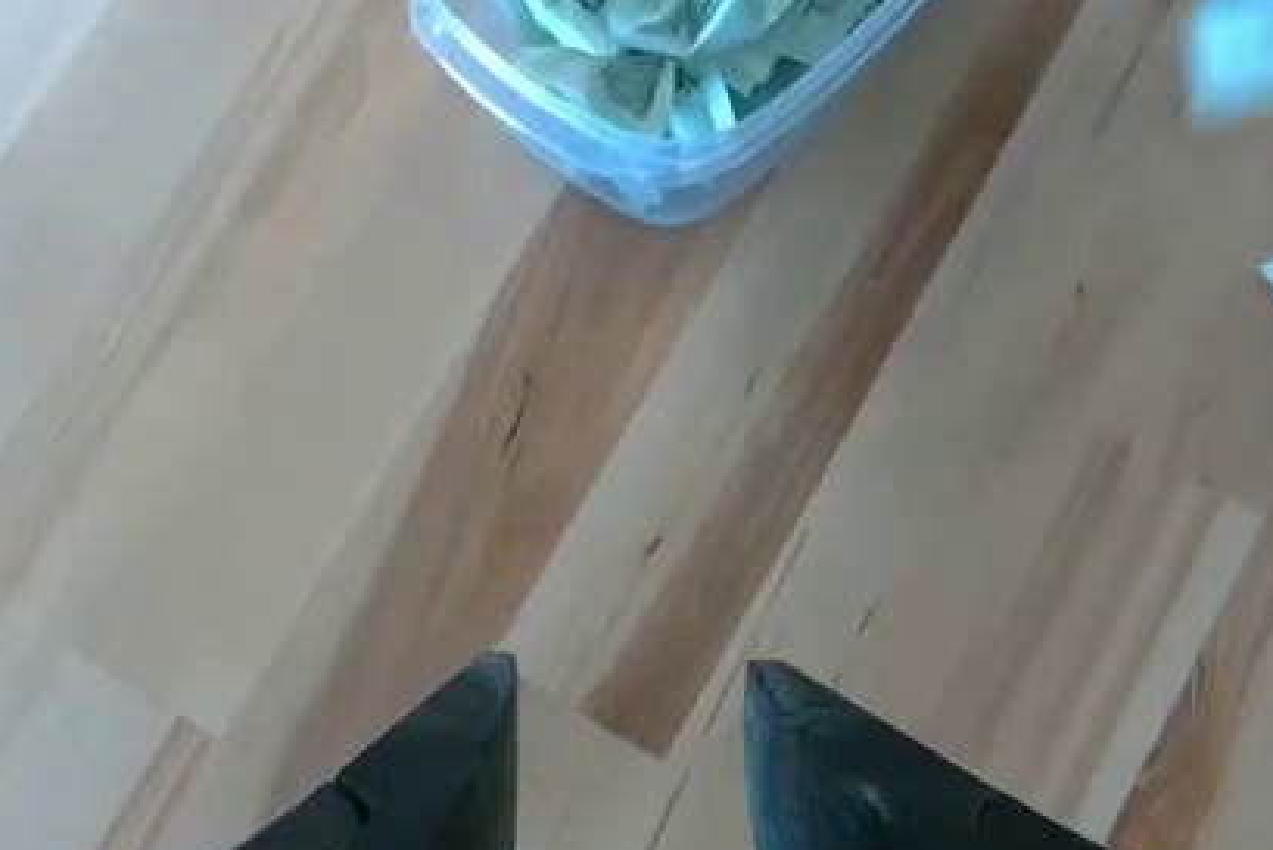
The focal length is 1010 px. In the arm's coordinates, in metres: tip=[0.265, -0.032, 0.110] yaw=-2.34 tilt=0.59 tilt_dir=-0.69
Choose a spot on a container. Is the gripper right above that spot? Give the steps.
Container: pixel (664, 182)
Going straight down, the gripper lands at: (631, 750)
Error right in the image ≈ 0.009 m
Error up in the image ≈ 0.109 m
Image right, in the arm's axes = (cos(yaw), sin(yaw)) = (cos(-2.34), sin(-2.34)) = (-0.696, -0.718)
Image up, in the arm's axes = (-sin(yaw), cos(yaw)) = (0.718, -0.696)
Move = error right · image right + error up · image up = 0.009 · (-0.696, -0.718) + 0.109 · (0.718, -0.696) = (0.072, -0.082) m
Target = tip + move = (0.265, -0.032) + (0.072, -0.082) = (0.337, -0.114) m
Length of the move = √(0.072² + (-0.082)²) = 0.109 m
Lined up (within 0.02 m)? 0.109 ≥ 0.02, so no
